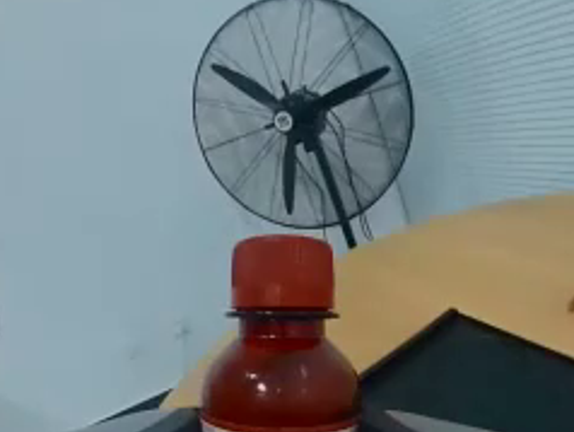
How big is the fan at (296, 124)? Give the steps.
Actual size ≈ 73.6 cm
Endpoints: (266, 217), (337, 4)
Size in pixels = √((337 − 266)² + (217 − 4)²) = 225 px
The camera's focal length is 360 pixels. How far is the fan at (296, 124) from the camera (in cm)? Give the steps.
Distance from the camera = focal length × actual size ÷ size in pixels = 360 × 73.6 ÷ 225 = 117.8 cm
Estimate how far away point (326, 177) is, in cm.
127.4
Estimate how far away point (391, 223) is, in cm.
150.6
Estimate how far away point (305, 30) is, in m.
1.024
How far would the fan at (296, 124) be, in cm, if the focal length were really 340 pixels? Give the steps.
Distance from the camera = focal length × actual size ÷ size in pixels = 340 × 73.6 ÷ 225 = 111.2 cm
